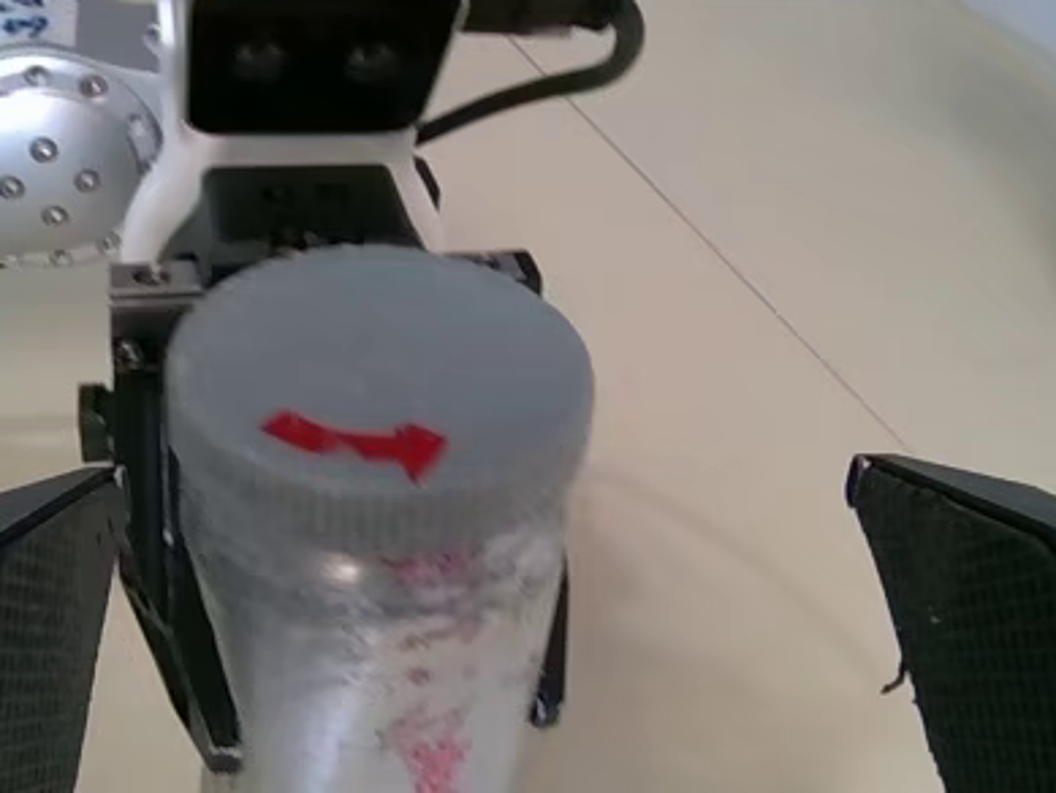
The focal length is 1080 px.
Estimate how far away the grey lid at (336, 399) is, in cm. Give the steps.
Actual size ≈ 4.1 cm
Edges: (166, 399), (590, 399)
Size in the image = 590 - 166 = 424 px
Distance from the camera = focal length * actual size / size in the image = 1080 * 4.1 / 424 = 10.4 cm
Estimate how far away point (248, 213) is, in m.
0.172
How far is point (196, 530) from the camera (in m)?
0.106
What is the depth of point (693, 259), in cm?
49.7
